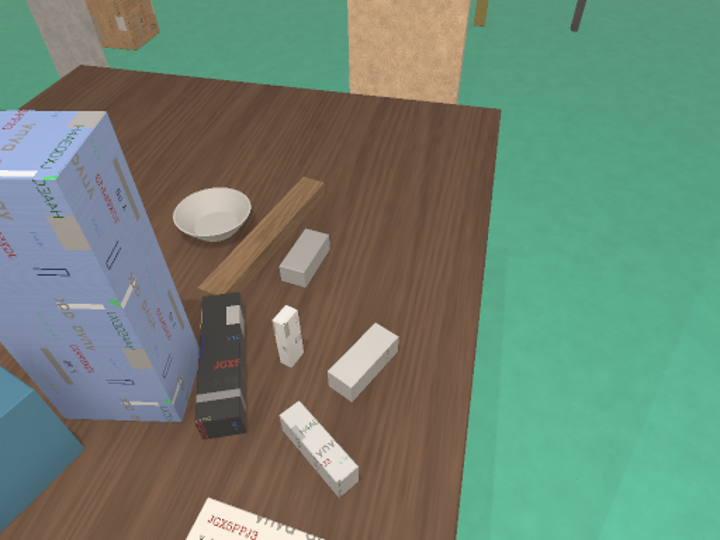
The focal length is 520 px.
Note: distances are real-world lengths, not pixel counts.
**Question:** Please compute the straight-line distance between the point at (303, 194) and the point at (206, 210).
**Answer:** about 4.5 inches

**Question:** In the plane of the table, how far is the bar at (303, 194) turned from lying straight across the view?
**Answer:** about 64 deg

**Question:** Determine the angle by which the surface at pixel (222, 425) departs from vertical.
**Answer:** about 2 deg

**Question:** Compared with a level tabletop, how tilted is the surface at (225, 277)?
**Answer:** about 1 deg

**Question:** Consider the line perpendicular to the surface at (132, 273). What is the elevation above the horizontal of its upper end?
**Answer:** about 0 deg

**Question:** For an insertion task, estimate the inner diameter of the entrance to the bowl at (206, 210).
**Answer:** about 3.2 inches

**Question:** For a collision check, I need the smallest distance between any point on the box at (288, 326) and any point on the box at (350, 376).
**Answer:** about 1.5 inches

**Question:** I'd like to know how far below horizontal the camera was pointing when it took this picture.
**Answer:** about 46 deg

